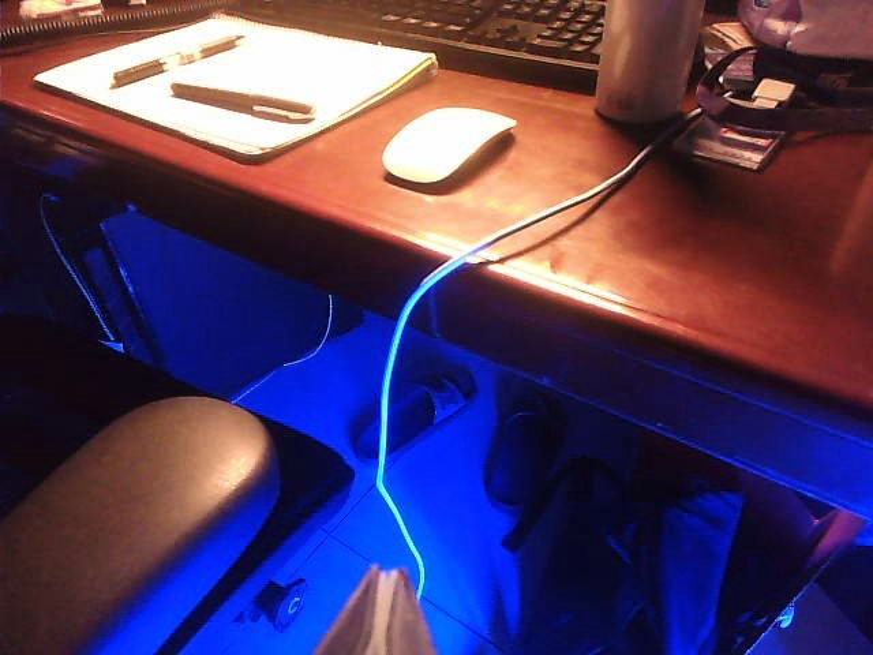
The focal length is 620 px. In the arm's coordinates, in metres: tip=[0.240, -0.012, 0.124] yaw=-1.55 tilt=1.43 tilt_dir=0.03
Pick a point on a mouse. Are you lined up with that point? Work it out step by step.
Mouse: at (448, 143)
Going straight down, the gripper lands: below the picture
Gap right in the picture ≈ 0.002 m
Gap up in the picture ≈ 0.354 m
Picture right, in the arm's axes = (cos(yaw), sin(yaw)) = (cos(-1.55), sin(-1.55)) = (0.021, -1.000)
Picture up, in the arm's axes = (-sin(yaw), cos(yaw)) = (1.000, 0.021)
Move = gap right * picture right + gap up * picture up = 0.002 * (0.021, -1.000) + 0.354 * (1.000, 0.021) = (0.354, 0.005) m
Goal = tip + move = (0.240, -0.012) + (0.354, 0.005) = (0.594, -0.007) m
Length of the move = sqrt(0.354^2 + 0.005^2) = 0.354 m
Lined up (within 0.02 m)? 0.354 >= 0.02, so no
